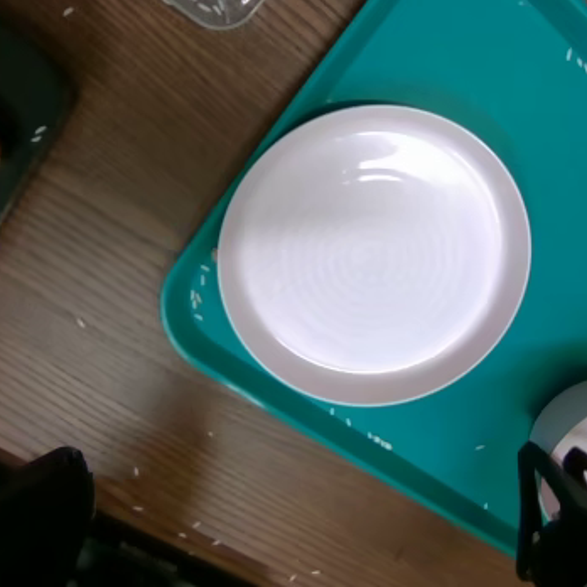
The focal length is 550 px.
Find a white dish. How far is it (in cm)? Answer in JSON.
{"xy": [376, 242], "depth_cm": 33.7}
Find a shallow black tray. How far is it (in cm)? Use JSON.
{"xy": [21, 88], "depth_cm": 28.3}
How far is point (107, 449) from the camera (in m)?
0.368
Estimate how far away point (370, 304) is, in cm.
35.0
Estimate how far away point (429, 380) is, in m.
0.365
